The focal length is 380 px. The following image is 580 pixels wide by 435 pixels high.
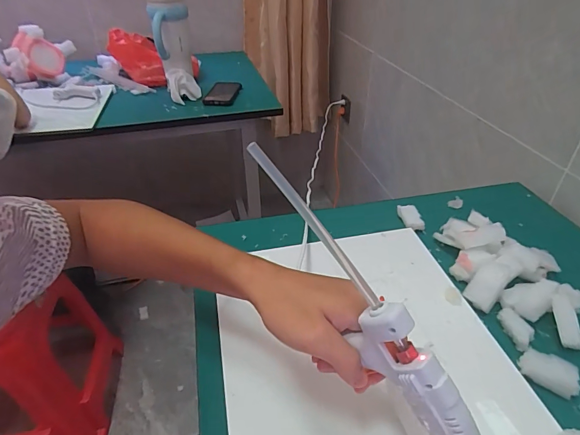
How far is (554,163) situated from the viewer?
652 mm

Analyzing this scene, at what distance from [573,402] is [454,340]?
121 mm

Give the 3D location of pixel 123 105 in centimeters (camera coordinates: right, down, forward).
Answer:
(-44.7, -30.1, 103.6)

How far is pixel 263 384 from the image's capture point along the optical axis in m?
0.387

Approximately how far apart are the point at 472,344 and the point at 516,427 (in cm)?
8.8

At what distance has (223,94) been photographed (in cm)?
112.9

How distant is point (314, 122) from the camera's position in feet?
5.409

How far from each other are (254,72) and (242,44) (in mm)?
334

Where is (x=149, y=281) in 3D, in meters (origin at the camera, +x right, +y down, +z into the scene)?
(-0.541, 0.246, 1.488)

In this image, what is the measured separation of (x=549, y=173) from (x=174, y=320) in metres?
1.216

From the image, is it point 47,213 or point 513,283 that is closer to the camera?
point 47,213

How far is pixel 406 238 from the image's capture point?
0.556 meters

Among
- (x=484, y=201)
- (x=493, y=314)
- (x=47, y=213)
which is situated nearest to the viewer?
(x=47, y=213)

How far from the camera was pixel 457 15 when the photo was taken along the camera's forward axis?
1002 millimetres

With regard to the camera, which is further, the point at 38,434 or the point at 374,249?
the point at 38,434

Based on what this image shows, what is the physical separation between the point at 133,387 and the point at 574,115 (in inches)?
51.63

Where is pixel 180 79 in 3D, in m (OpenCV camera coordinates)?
(-0.291, -0.370, 1.023)

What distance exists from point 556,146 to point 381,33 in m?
0.917

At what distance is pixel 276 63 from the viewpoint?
57.74 inches

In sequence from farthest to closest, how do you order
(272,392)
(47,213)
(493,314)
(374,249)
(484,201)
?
(484,201)
(374,249)
(493,314)
(272,392)
(47,213)

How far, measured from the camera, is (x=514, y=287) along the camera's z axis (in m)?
0.472

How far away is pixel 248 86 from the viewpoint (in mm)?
1141

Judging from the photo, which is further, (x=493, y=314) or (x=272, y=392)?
(x=493, y=314)
